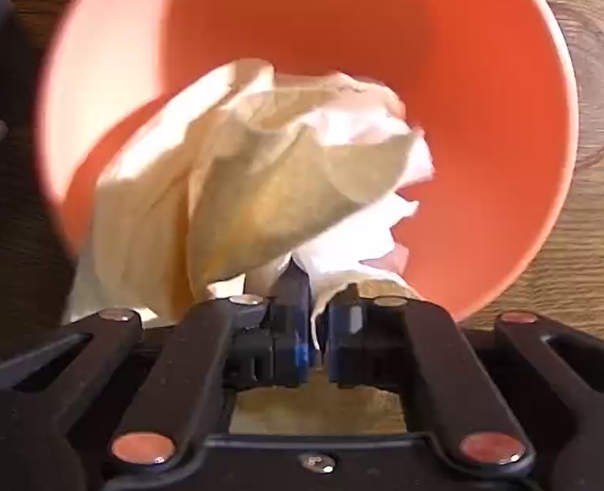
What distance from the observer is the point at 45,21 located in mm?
257

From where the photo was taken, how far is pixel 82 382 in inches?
2.93

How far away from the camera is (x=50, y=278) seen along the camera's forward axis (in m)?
0.251

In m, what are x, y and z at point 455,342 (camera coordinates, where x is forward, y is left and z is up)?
(0.088, -0.023, -0.015)

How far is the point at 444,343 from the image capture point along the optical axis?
8.8 centimetres

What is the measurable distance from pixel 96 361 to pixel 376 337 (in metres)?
0.048

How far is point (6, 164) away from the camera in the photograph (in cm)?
25.2

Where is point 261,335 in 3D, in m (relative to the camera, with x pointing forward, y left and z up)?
(0.105, 0.007, -0.016)

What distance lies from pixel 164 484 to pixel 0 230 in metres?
0.232

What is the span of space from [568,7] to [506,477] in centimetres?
30.1

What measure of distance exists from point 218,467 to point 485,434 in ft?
0.099

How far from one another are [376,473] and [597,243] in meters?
0.260

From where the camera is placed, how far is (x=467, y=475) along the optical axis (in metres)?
0.058

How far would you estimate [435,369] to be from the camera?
8.0cm

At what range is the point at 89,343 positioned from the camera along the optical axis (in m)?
0.089

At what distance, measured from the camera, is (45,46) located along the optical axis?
0.257 meters

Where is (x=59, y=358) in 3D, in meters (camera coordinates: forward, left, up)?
(0.084, 0.037, -0.018)

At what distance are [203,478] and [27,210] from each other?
0.749 ft
